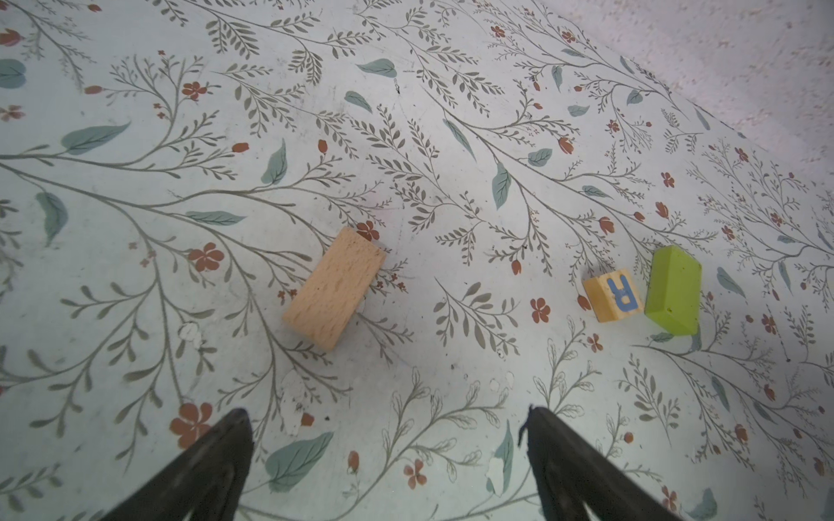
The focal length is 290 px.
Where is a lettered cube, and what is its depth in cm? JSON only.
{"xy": [612, 290], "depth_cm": 20.4}
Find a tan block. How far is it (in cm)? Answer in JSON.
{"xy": [322, 306], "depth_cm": 15.1}
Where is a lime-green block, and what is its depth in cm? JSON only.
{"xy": [673, 299], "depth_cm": 21.6}
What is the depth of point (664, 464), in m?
0.188
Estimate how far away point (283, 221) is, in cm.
17.6
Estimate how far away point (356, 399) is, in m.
0.155
